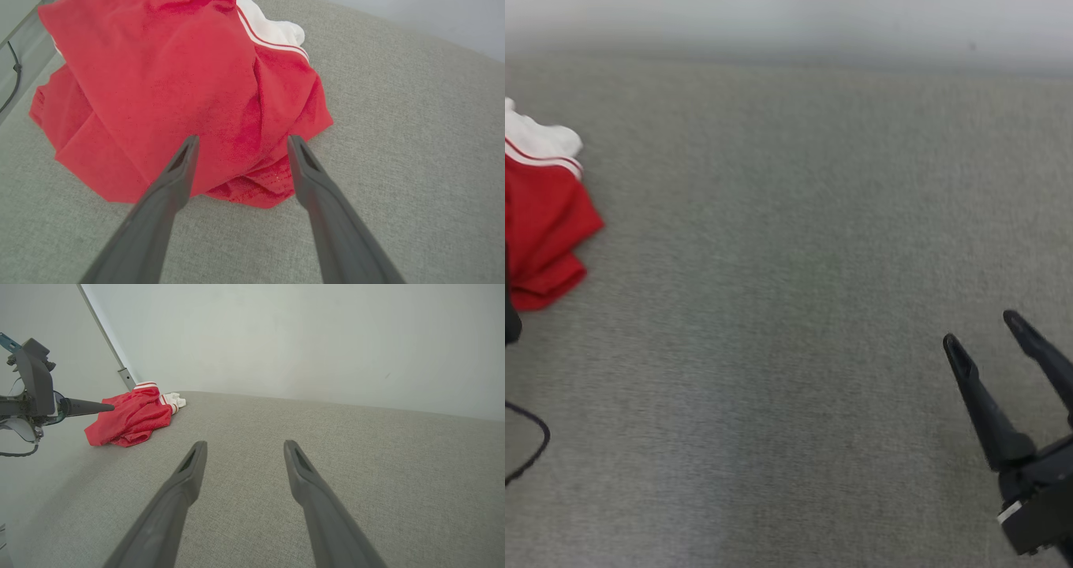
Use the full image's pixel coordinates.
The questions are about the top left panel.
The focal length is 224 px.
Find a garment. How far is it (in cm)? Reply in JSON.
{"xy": [168, 75], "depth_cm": 14.1}
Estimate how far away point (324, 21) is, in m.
0.235
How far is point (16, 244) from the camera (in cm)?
15.0
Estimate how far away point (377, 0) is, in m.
0.289
